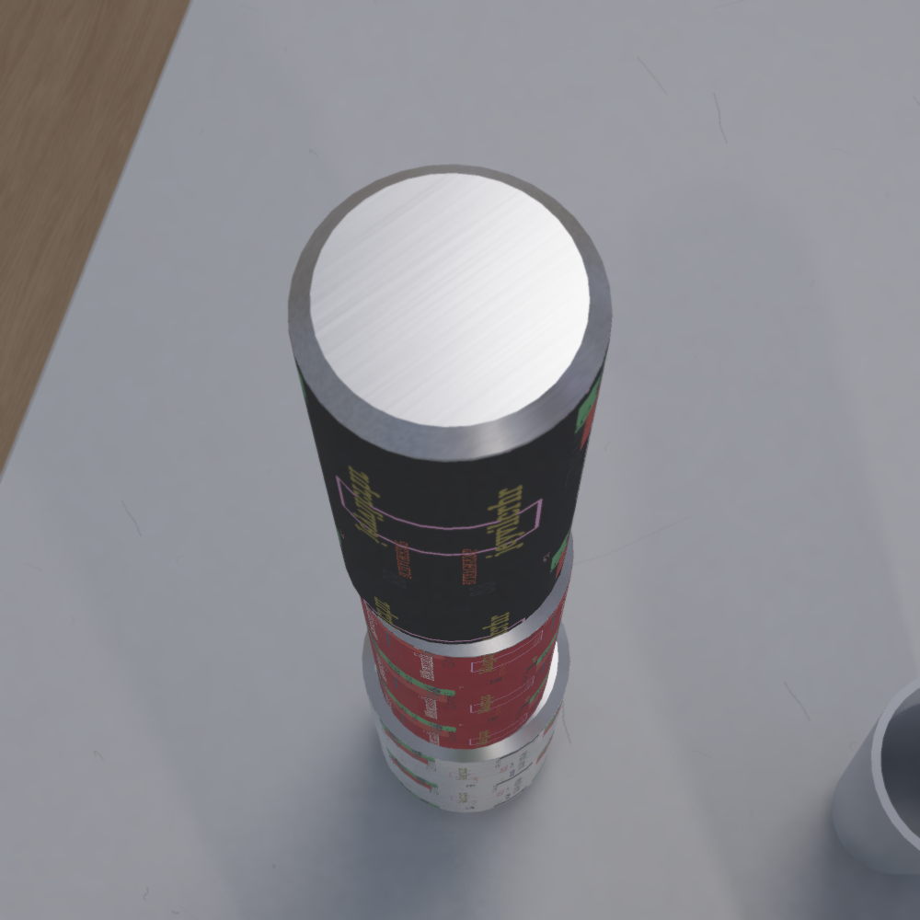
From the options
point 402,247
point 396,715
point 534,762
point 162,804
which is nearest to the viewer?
point 402,247

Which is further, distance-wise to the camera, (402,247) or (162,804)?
(162,804)

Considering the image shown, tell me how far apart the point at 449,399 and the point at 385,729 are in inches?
11.06

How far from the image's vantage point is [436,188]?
0.271m

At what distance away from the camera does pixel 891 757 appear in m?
0.623

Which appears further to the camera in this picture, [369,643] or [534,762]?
[534,762]

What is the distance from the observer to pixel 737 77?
0.731 m

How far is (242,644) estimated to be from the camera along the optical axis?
2.114 feet

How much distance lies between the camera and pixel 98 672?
0.641 metres

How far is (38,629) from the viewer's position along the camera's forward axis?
0.646m

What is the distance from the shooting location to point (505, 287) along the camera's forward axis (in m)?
0.265

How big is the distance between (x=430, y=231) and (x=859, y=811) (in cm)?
35.9

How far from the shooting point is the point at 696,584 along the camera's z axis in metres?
0.652

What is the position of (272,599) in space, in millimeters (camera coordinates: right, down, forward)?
(-74, 55, 650)

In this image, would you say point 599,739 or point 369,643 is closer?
point 369,643

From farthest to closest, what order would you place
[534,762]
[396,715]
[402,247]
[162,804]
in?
1. [162,804]
2. [534,762]
3. [396,715]
4. [402,247]

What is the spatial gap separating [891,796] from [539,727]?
179 mm

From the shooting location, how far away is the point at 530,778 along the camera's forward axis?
23.83 inches

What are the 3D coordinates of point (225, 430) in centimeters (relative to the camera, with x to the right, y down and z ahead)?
(-9.6, -1.2, 67.5)

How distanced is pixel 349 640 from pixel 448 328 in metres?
0.395

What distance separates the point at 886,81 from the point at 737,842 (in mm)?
342

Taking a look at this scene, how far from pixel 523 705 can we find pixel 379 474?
0.693 feet

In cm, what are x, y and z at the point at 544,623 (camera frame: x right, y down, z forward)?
(2.0, 3.9, 38.9)
